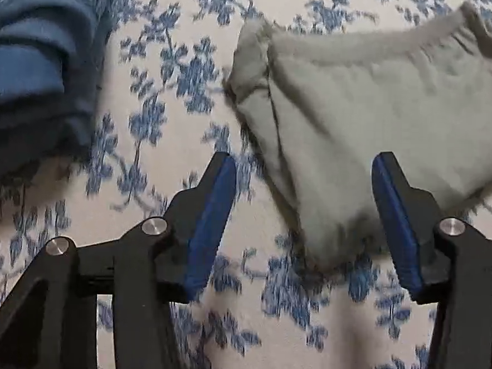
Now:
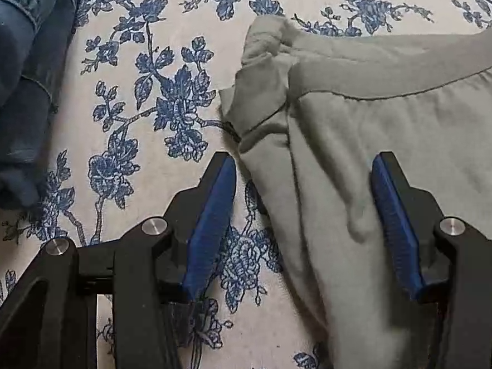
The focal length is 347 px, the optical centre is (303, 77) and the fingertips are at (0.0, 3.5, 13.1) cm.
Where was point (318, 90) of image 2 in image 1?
[288, 55]
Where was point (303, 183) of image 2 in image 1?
[280, 118]
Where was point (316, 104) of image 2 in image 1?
[286, 65]
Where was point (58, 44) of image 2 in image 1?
[102, 40]
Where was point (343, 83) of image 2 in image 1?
[305, 53]
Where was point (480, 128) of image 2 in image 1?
[408, 89]
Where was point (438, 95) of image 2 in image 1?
[373, 65]
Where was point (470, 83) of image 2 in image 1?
[399, 58]
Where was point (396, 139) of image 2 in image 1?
[344, 90]
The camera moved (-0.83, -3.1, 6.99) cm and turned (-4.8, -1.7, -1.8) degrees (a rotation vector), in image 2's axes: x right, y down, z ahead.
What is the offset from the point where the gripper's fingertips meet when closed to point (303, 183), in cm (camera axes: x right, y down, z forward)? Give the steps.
Same point in image 1: (280, 118)
Lens distortion: small
Without the rotation = (280, 118) rotated by (4.8, 1.7, 1.8) degrees = (290, 88)
Shift in y = 88 - 183 = -95 px
Pixels from centre = 88 - 77 = 11 px
Depth = (focal length · move down - pixels from centre · move ahead) / shift = (347 · (-3.1) - 11 · 6.99) / (-95) = (-1075.7 - 76.89) / (-95) = -1152.59 / (-95) = 12.1 cm
Right of the camera ≈ 0.0 cm
Down from the camera ≈ 3.9 cm
From the fingertips = (right, down, depth) - fingertips = (0.0, 3.9, 12.1) - (0.0, 3.5, 13.1) = (0.0, 0.4, -1.0) cm
Would the fingertips close on that exact spot? yes
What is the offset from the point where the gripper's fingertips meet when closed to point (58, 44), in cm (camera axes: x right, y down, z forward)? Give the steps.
Same point in image 1: (102, 40)
Lens distortion: too large to triangulate
Depth ≈ 14.4 cm
Right of the camera ≈ -12.6 cm
Down from the camera ≈ -1.7 cm
From the fingertips = (right, down, depth) - fingertips = (-12.6, -1.7, 14.4) - (0.0, 3.5, 13.1) = (-12.6, -5.2, 1.3) cm
Would the fingertips close on that exact spot? no
